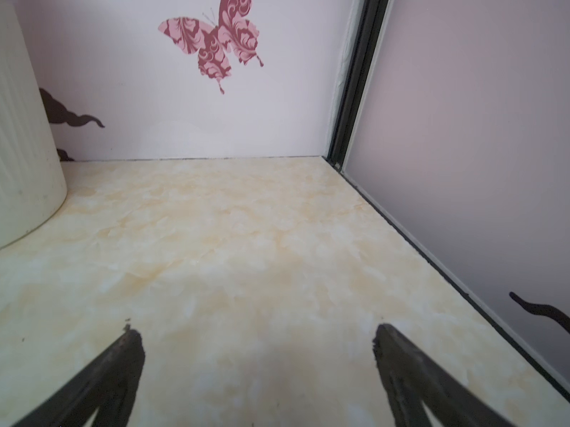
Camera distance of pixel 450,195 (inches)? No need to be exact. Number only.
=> 14
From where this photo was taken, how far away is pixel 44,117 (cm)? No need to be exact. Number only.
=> 25
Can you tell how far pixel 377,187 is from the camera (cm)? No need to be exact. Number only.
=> 49
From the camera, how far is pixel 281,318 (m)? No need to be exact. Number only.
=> 0.22
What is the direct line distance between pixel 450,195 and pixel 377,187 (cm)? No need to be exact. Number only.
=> 14
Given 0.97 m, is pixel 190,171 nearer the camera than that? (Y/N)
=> Y
